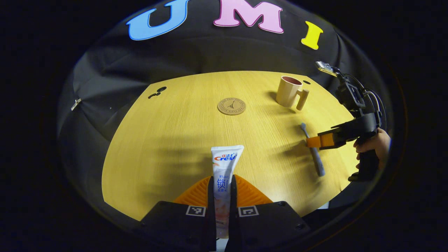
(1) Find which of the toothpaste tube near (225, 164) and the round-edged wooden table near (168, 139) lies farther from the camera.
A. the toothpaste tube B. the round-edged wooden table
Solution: B
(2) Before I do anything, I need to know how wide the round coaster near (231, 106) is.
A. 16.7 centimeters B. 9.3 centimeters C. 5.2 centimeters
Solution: B
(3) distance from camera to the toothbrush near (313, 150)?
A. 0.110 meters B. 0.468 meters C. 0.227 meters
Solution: C
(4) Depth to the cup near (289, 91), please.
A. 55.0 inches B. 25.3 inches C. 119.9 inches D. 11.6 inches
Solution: D
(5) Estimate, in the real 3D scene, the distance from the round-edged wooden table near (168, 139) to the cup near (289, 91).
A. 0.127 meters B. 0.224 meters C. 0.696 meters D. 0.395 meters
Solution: D
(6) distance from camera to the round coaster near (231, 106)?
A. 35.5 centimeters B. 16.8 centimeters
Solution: A
